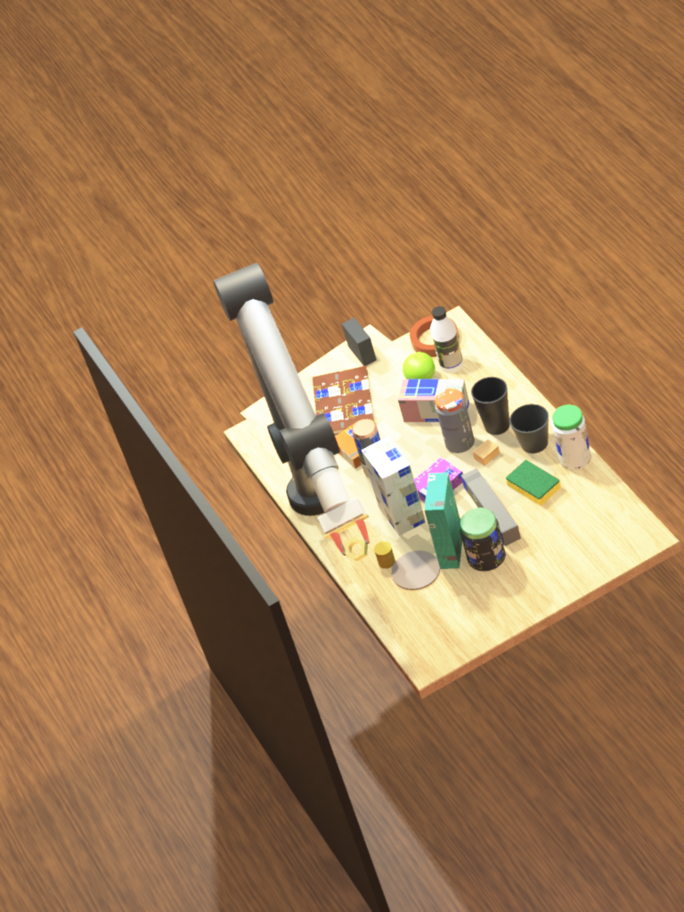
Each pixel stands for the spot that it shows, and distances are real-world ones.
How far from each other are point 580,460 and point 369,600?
0.52 meters

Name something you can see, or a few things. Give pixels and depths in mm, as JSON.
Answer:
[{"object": "nut", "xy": [361, 554], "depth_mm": 4367}, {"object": "cylinder", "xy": [384, 555], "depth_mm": 4592}]

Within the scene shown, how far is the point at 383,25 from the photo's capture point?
7003mm

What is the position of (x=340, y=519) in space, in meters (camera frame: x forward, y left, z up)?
(4.388, 0.003, -0.121)

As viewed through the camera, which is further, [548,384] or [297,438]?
[548,384]

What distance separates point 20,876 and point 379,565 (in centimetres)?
118.8

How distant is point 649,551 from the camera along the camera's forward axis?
14.801 ft

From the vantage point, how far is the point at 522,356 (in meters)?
5.92

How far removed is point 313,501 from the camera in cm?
473.8

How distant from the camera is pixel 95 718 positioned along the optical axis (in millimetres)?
5399

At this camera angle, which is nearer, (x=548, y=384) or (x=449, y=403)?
(x=449, y=403)

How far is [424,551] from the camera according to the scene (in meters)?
4.63

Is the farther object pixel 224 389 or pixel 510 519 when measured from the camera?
pixel 224 389

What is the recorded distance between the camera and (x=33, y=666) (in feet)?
18.20

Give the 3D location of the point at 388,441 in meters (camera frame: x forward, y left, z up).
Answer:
(4.613, -0.094, 0.029)

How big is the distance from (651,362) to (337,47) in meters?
1.73

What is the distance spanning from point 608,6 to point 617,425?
1.71m

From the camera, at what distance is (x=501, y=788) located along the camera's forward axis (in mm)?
5029
